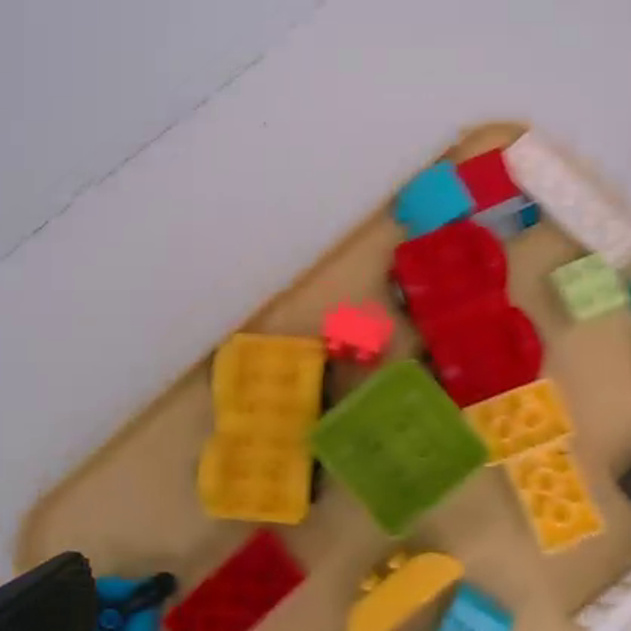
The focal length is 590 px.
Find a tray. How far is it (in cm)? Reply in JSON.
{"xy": [126, 509], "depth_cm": 31.8}
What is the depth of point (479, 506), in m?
0.315
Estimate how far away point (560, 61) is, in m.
0.393
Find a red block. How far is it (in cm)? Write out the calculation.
Position in the image: (246, 587)
Endpoints: (211, 575), (255, 622)
Apparent span = √((255 - 211)² + (622 - 575)²) = 64 px
Physical span ≈ 3.1 cm
Depth = focal length · physical span / apparent span = 590 · 3.1 / 64 = 28.6 cm
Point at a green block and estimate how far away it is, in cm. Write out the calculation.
Position in the image: (397, 441)
Endpoints: (352, 391), (442, 497)
Apparent span = √((442 - 352)² + (497 - 391)²) = 139 px
Physical span ≈ 6.6 cm
Depth = focal length · physical span / apparent span = 590 · 6.6 / 139 = 28.0 cm
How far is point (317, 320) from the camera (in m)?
0.344
